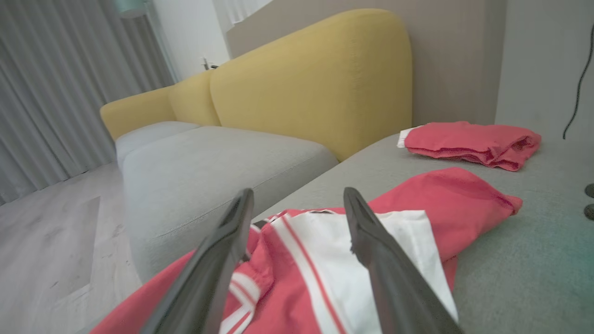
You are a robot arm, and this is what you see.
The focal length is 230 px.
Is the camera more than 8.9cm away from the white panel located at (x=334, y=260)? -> yes
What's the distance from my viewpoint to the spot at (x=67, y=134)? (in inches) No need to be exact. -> 97in
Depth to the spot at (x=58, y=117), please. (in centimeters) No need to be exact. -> 240cm
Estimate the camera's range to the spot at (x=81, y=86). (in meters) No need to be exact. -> 2.48m
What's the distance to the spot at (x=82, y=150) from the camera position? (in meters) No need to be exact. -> 2.59m
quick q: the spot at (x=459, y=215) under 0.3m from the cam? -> yes
